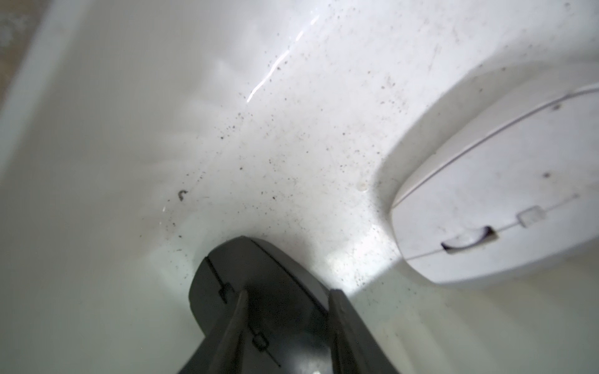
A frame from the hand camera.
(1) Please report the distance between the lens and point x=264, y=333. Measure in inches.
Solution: 3.7 in
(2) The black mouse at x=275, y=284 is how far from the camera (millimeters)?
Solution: 94 mm
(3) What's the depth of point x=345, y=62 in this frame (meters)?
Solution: 0.084 m
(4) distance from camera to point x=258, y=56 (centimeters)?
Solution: 8.5 cm
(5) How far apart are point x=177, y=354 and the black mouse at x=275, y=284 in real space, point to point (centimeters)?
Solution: 8.7 cm
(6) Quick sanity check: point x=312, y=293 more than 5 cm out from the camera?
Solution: yes
